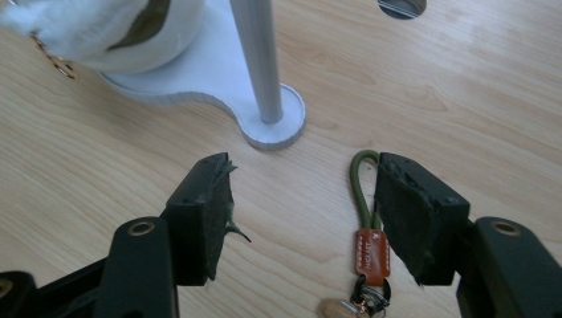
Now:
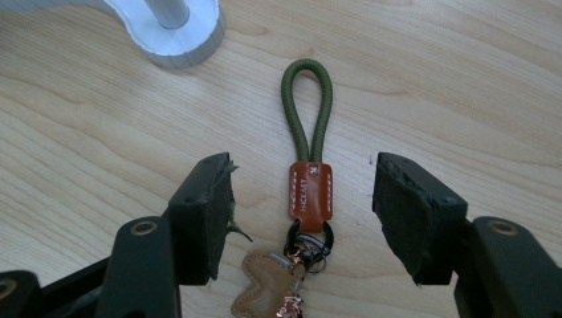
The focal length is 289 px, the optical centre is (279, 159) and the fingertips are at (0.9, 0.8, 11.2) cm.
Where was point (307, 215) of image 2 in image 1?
[371, 271]
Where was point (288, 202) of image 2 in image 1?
[354, 260]
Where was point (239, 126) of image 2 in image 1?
[315, 197]
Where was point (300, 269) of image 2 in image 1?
[365, 316]
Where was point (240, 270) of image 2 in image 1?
[315, 315]
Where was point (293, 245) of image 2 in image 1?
[359, 296]
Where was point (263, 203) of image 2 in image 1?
[333, 259]
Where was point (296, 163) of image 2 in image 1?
[360, 229]
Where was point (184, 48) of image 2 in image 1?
[279, 138]
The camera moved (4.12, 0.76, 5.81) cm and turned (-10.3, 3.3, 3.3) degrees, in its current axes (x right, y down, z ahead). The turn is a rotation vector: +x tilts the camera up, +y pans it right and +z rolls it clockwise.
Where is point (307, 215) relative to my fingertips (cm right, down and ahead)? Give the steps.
In image 1: (371, 271)
Lens distortion: small
Corrected for the turn = (371, 271) rotated by (10.3, -3.3, -3.3) degrees = (353, 209)
Parallax in x = 353 - 307 = 46 px
Pixels from centre = 353 - 279 = 74 px
Depth = (focal length · move right - pixels from centre · move ahead) / parallax = (289 · 4.12 - 74 · 5.81) / 46 = (1190.68 - 429.94) / 46 = 760.74 / 46 = 16.5 cm
Right of the camera = (x - centre x) · depth / focal length = (307 - 279) · 16.5 / 289 = 1.6 cm
Down from the camera = (y - centre y) · depth / focal length = (215 - 159) · 16.5 / 289 = 3.2 cm
Offset = (right, down, depth) - fingertips = (1.6, 3.2, 16.5) - (0.9, 0.8, 11.2) = (0.7, 2.4, 5.3) cm
Would the fingertips close on that exact spot? no
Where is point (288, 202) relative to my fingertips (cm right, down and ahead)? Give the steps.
In image 1: (354, 260)
Lens distortion: small
Corrected for the turn = (354, 260) rotated by (10.3, -3.3, -3.3) degrees = (338, 200)
Parallax in x = 338 - 288 = 50 px
Pixels from centre = 338 - 279 = 59 px
Depth = (focal length · move right - pixels from centre · move ahead) / parallax = (289 · 4.12 - 59 · 5.81) / 50 = (1190.68 - 342.79) / 50 = 847.89 / 50 = 17.0 cm
Right of the camera = (x - centre x) · depth / focal length = (288 - 279) · 17.0 / 289 = 0.5 cm
Down from the camera = (y - centre y) · depth / focal length = (202 - 159) · 17.0 / 289 = 2.5 cm
Offset = (right, down, depth) - fingertips = (0.5, 2.5, 17.0) - (0.9, 0.8, 11.2) = (-0.4, 1.7, 5.8) cm
Would the fingertips close on that exact spot? no
